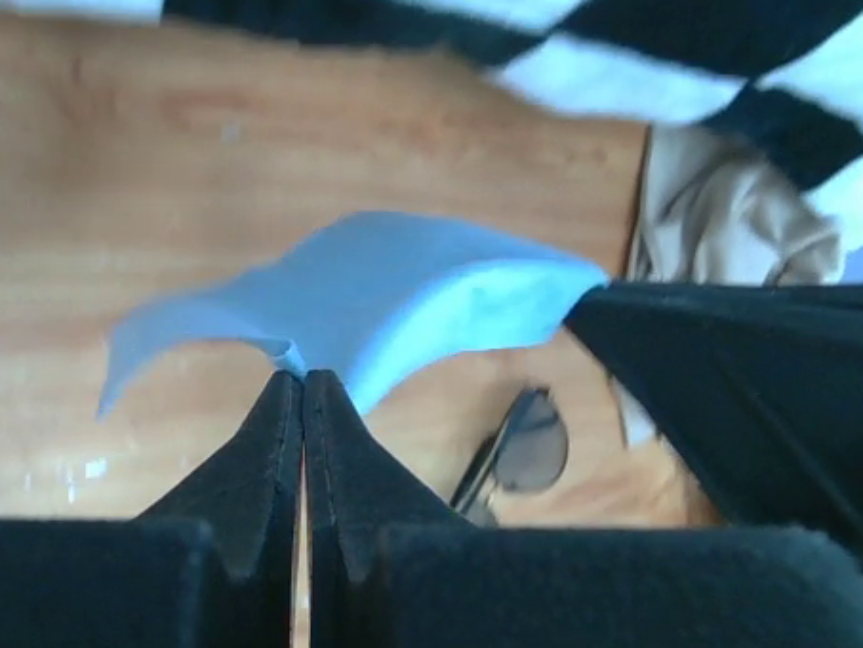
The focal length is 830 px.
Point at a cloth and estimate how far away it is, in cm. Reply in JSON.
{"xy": [732, 229], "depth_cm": 50.1}
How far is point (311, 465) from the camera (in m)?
0.100
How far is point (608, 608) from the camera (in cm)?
3.1
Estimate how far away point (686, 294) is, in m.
0.188
